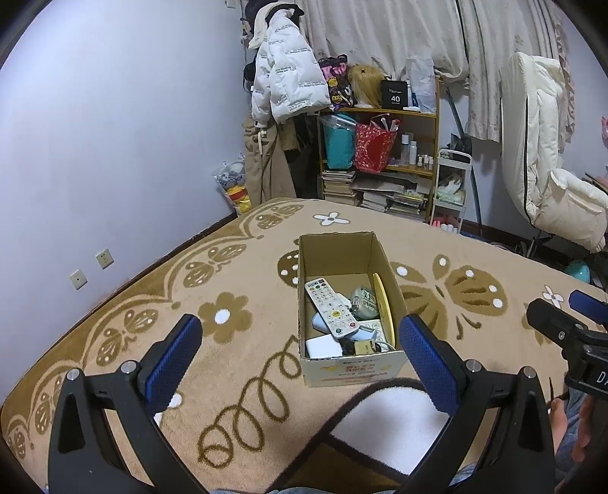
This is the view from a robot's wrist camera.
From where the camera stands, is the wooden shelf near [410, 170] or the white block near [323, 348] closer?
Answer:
the white block
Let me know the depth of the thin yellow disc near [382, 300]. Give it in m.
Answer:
0.367 m
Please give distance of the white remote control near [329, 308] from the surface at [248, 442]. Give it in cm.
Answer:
24.4 cm
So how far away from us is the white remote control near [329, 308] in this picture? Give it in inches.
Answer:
14.4 in
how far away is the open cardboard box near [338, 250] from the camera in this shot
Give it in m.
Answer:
0.450 m
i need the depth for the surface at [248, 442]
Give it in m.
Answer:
0.229 m
